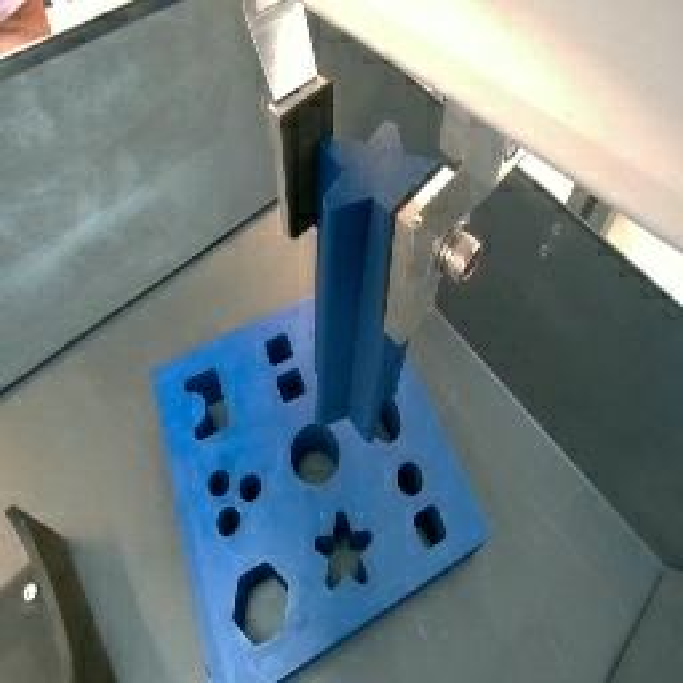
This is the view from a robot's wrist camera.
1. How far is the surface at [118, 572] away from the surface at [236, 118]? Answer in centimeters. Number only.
40.5
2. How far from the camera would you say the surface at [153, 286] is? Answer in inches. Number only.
19.5
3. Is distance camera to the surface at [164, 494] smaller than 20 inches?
yes
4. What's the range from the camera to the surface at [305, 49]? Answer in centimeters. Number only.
12.7
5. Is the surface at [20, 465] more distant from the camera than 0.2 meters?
yes
